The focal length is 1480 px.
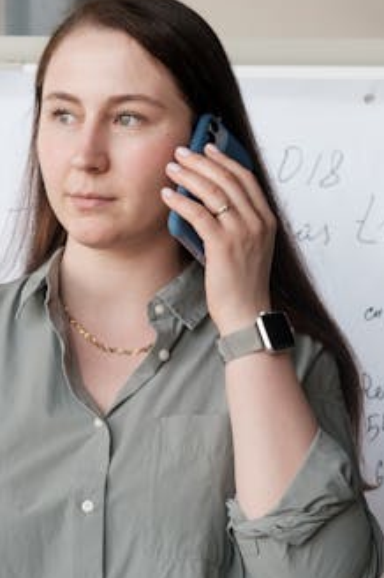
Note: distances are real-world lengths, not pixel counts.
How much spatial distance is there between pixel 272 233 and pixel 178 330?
12 cm

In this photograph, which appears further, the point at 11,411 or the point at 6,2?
the point at 6,2

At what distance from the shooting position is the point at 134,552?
121 cm

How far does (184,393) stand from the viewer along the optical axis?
1.28m

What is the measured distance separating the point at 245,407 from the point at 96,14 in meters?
0.37

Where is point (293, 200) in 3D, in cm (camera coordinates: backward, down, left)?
(-231, -14, -16)

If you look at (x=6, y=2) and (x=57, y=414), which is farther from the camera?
(x=6, y=2)

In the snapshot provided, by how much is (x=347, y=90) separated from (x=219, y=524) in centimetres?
123

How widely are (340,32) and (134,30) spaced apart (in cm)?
662

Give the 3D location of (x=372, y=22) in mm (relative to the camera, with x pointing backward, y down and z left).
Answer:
(-7796, -1361, -922)

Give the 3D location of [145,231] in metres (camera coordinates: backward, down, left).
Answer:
(-1.31, -0.05, 0.04)

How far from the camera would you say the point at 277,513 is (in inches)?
46.4

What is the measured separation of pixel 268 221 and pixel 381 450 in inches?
41.5

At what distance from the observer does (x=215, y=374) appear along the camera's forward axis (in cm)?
130

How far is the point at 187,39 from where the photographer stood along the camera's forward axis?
131 centimetres

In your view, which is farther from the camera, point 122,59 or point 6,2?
point 6,2

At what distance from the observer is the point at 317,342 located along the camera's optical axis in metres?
1.34

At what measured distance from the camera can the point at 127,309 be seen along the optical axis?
52.6 inches

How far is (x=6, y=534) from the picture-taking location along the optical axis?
1.22m

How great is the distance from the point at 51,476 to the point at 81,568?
0.08 metres

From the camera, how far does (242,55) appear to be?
2.38 m
